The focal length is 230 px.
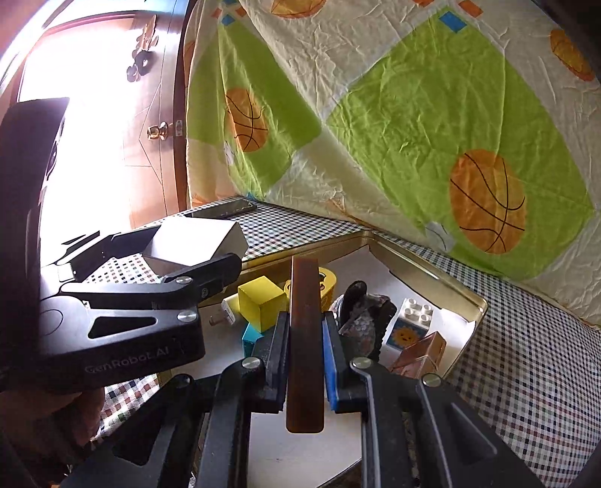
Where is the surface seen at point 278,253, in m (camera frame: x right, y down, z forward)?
(-0.027, -0.006, 0.250)

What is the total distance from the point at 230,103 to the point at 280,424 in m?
0.592

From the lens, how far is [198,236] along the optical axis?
0.140 m

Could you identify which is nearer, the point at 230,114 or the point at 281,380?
the point at 281,380

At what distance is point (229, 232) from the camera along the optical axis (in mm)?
138

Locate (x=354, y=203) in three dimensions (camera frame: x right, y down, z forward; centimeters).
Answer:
(9.9, -10.7, 43.5)

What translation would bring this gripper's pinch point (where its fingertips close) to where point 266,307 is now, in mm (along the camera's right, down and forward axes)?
(-27, -2, 29)

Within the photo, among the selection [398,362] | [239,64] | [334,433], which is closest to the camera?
[334,433]

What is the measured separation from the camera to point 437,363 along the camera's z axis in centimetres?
13.6

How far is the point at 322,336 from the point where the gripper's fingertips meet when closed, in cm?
2.5

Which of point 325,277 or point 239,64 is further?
point 239,64

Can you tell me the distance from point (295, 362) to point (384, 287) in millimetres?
208

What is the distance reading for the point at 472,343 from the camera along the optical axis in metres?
0.202

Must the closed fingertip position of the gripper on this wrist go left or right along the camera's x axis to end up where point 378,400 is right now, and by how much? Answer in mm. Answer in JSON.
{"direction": "right", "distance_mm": 22}

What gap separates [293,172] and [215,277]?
15.62 inches

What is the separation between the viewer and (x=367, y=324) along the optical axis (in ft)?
0.486

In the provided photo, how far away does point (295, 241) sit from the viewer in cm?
38.3

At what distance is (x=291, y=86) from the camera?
37.6 cm

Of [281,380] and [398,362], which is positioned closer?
[281,380]

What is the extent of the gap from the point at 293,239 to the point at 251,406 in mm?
338

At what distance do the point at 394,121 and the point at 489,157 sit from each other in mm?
162

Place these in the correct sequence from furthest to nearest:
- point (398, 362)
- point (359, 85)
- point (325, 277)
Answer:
point (359, 85) → point (325, 277) → point (398, 362)

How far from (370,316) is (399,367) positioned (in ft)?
0.164

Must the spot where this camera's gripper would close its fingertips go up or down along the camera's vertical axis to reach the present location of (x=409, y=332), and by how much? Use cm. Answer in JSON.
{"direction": "down", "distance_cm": 2.8}

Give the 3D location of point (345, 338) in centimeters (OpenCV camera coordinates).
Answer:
(1.8, 3.5, 9.5)

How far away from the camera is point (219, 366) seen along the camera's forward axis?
0.167 m

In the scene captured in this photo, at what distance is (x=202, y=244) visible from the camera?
0.133 m
